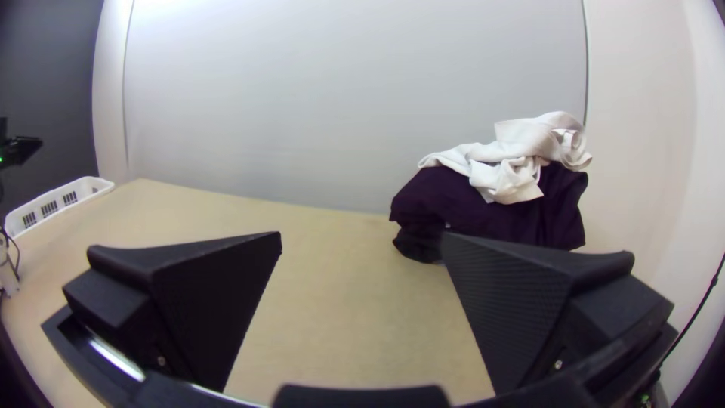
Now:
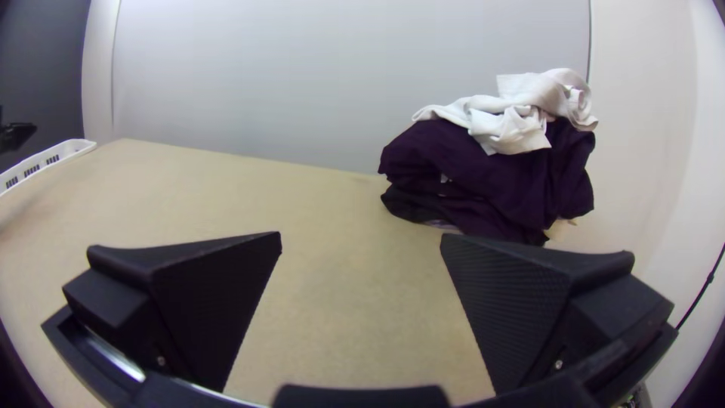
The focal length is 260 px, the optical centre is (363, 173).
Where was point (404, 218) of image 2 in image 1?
[414, 259]
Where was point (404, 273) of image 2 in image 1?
[414, 312]
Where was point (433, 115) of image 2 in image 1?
[437, 162]
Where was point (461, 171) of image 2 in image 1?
[462, 220]
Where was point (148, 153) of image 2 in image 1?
[168, 197]
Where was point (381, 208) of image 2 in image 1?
[393, 251]
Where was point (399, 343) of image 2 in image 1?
[410, 372]
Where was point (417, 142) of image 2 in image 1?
[423, 193]
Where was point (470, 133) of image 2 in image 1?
[471, 183]
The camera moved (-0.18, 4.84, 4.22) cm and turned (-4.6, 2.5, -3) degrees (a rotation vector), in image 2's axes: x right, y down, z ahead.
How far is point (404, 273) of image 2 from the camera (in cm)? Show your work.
In image 1: (414, 312)
Lens distortion: too large to triangulate
Estimated depth ≈ 28.0 cm
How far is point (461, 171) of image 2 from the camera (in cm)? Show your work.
In image 1: (462, 220)
Lens distortion: too large to triangulate
Estimated depth ≈ 32.7 cm
